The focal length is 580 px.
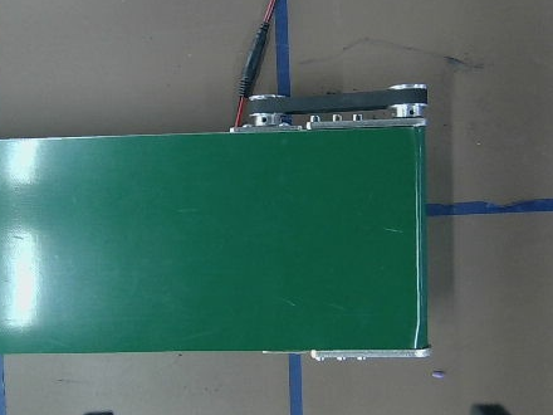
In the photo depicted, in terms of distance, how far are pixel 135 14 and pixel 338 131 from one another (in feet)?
0.638

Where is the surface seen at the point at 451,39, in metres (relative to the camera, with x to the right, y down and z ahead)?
(0.136, -0.130, 0.457)

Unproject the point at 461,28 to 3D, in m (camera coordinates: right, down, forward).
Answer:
(0.143, -0.139, 0.457)

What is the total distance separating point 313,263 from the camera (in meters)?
0.395

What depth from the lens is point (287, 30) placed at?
1.494 ft

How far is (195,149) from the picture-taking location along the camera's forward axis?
392mm

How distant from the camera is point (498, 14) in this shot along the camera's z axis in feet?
1.497

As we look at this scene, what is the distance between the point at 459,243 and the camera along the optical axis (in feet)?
1.531

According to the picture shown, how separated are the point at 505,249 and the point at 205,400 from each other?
0.881 ft

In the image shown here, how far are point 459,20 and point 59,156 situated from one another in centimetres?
31.7

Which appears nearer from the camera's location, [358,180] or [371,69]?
[358,180]

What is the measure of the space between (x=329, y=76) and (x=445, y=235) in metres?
0.155

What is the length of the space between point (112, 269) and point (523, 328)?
1.056 ft

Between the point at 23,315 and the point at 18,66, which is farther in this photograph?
the point at 18,66

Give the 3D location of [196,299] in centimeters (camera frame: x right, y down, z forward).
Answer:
(-5.5, 6.3, 39.6)

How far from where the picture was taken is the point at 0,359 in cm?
46.8

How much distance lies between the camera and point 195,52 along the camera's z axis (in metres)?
0.455

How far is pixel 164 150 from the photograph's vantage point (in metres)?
0.392

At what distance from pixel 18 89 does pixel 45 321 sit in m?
0.189

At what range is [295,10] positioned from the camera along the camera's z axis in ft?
1.491

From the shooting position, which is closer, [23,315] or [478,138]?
[23,315]
